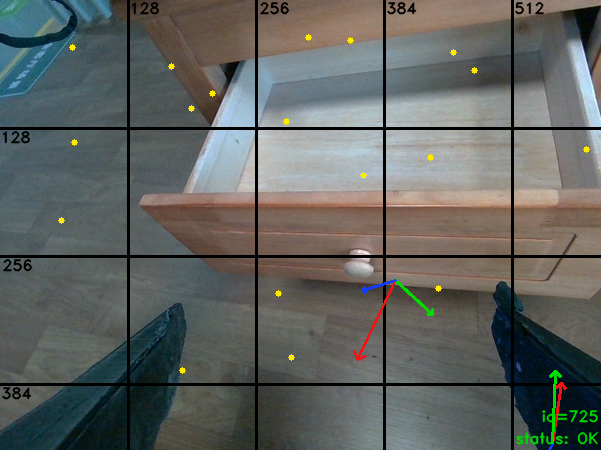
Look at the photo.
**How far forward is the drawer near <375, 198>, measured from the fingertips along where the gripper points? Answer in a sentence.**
Along the tool axis, the drawer near <375, 198> sits beyond the tool tip by 157 mm.

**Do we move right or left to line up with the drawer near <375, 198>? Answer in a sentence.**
Relative to my fingers, the drawer near <375, 198> is on my right.

